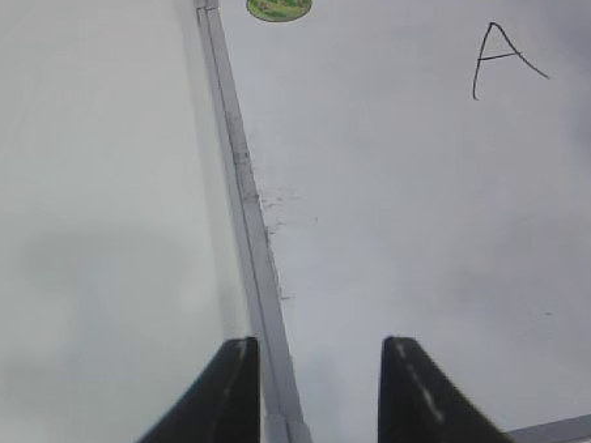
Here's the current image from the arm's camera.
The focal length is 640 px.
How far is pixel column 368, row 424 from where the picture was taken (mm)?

308 millimeters.

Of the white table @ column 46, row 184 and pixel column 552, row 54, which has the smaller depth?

The white table @ column 46, row 184, I think.

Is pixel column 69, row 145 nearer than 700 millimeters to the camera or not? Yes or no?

yes

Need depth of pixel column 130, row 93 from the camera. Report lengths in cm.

That's 47.0 centimeters.

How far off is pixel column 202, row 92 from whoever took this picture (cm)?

The camera is 47.0 centimeters from pixel column 202, row 92.

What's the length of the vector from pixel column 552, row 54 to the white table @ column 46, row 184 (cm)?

Around 37.5 centimeters.

